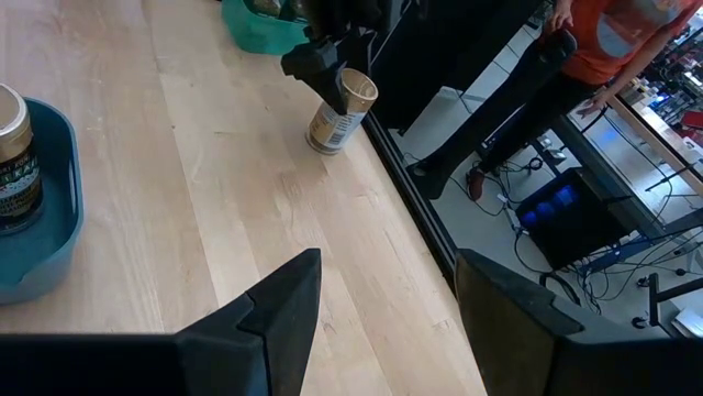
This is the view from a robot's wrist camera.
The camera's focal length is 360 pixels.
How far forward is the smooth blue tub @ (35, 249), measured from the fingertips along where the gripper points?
154 mm
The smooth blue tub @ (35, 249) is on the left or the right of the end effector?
left
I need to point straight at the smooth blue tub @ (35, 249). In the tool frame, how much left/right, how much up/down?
left: 265 mm, down: 80 mm
